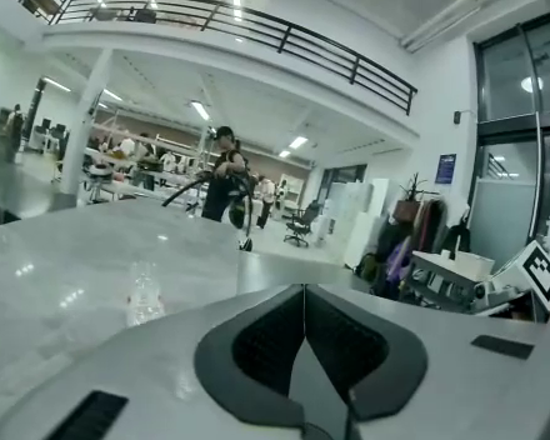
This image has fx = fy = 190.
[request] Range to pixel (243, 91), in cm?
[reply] 309.1 centimeters
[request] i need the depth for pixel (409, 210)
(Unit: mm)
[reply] 2018 millimeters
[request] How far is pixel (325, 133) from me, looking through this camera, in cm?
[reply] 401.2 centimeters
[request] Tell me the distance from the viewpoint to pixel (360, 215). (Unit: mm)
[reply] 3150 millimeters
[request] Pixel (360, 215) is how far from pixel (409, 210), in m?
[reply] 1.143 meters
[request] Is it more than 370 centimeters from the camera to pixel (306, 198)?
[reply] yes
